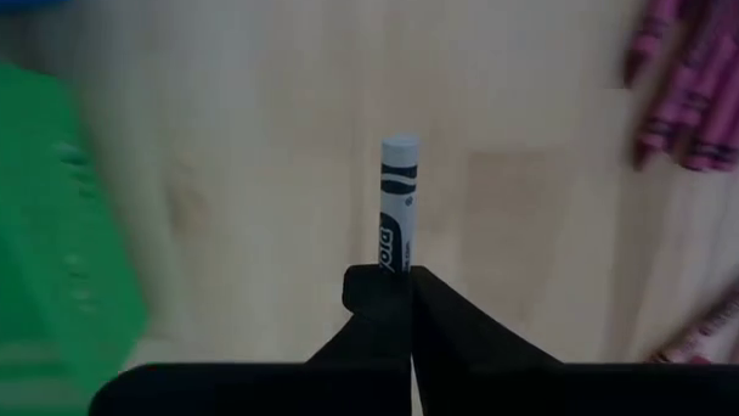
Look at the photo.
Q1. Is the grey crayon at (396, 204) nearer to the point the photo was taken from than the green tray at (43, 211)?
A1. Yep

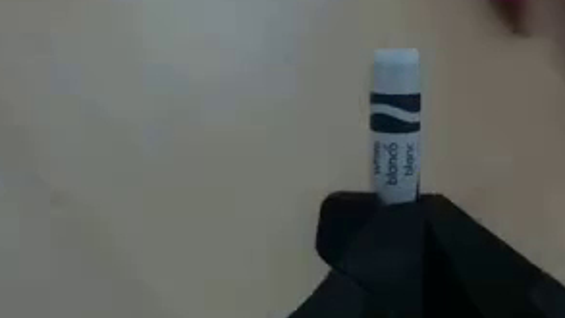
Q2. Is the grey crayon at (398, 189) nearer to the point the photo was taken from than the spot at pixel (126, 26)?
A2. Yep

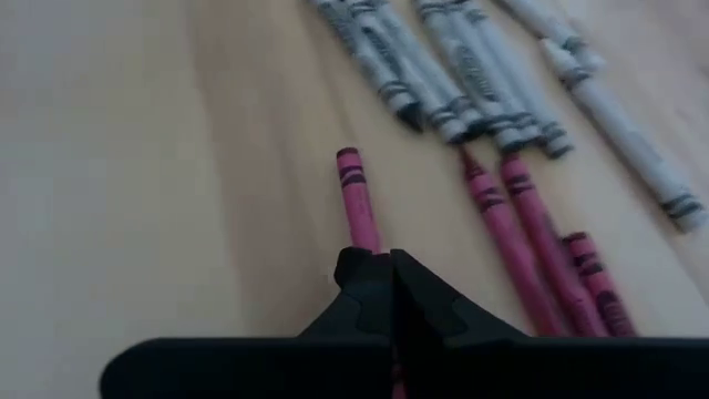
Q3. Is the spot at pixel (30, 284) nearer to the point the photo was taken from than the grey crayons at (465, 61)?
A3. Yep

